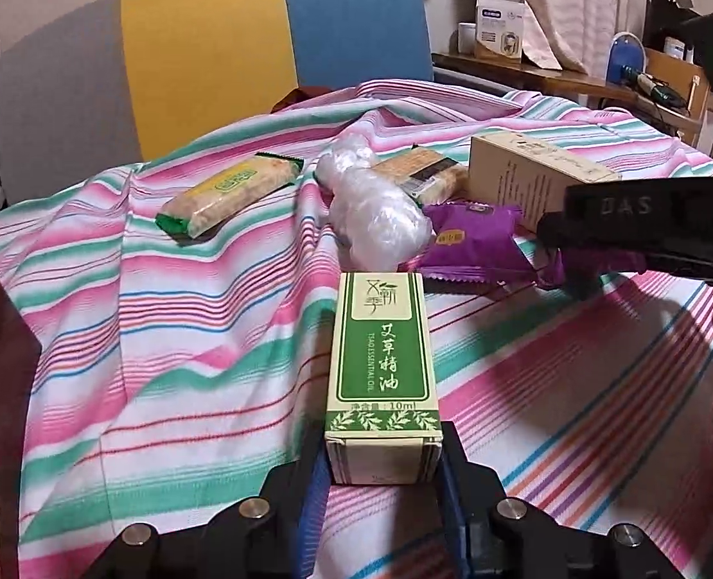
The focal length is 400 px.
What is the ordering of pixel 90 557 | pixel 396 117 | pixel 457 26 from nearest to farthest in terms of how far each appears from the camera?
pixel 90 557, pixel 396 117, pixel 457 26

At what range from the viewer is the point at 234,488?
0.114 m

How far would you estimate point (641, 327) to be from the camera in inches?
6.44

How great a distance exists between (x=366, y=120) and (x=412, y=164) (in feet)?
0.436

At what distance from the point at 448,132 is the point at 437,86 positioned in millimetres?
144

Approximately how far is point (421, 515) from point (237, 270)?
164 millimetres

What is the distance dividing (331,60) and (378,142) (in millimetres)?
609

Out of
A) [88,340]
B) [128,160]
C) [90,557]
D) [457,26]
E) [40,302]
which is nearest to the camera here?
[90,557]

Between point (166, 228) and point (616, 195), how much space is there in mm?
265

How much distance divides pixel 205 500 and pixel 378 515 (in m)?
0.057

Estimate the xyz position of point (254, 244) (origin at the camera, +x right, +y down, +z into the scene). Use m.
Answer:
(-0.061, -0.027, 0.232)

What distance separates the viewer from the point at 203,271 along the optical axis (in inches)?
8.98

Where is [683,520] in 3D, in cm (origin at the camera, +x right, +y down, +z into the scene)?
(11.4, 7.8, 8.4)

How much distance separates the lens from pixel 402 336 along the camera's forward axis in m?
0.120

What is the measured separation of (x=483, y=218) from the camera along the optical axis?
187 millimetres

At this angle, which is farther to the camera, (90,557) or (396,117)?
(396,117)

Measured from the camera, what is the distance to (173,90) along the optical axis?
2.372 ft

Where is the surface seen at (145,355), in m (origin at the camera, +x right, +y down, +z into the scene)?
(-0.093, 0.027, 0.154)

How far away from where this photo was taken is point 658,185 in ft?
0.303

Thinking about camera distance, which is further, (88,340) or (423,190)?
(423,190)

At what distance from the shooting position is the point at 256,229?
24.6cm

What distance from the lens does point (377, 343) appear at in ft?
0.389

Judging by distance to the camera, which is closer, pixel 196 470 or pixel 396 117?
pixel 196 470
